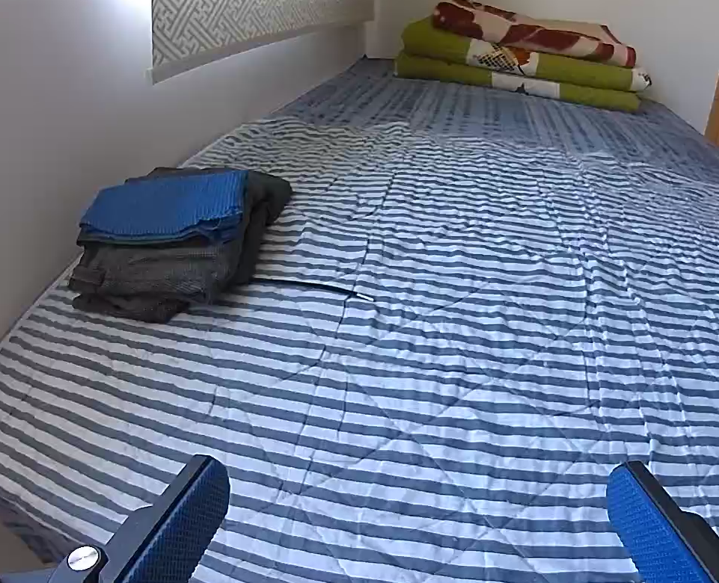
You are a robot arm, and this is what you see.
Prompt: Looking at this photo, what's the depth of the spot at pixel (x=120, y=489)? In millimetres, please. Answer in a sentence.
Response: The estimated depth of the spot at pixel (x=120, y=489) from the camera is 313 millimetres.

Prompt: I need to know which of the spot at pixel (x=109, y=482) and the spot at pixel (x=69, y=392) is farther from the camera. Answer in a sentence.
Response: Between the spot at pixel (x=109, y=482) and the spot at pixel (x=69, y=392), the object deeper in the scene is the spot at pixel (x=69, y=392).

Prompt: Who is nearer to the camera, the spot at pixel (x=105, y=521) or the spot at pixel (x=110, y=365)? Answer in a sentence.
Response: From the camera's viewpoint, the closer of the spot at pixel (x=105, y=521) and the spot at pixel (x=110, y=365) is the spot at pixel (x=105, y=521).

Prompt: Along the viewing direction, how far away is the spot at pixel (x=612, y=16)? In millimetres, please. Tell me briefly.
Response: The spot at pixel (x=612, y=16) sits 1509 millimetres from the camera.

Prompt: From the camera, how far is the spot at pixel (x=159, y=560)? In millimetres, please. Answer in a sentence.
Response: Along the camera's viewing axis, the spot at pixel (x=159, y=560) is 77 millimetres out.

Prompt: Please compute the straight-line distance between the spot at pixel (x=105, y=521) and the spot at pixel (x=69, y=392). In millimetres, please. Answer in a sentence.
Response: The distance separating the spot at pixel (x=105, y=521) and the spot at pixel (x=69, y=392) is roughly 165 millimetres.

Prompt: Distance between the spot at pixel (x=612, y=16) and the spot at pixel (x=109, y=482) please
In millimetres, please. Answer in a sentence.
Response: From the spot at pixel (x=612, y=16) to the spot at pixel (x=109, y=482) it is 2208 millimetres.

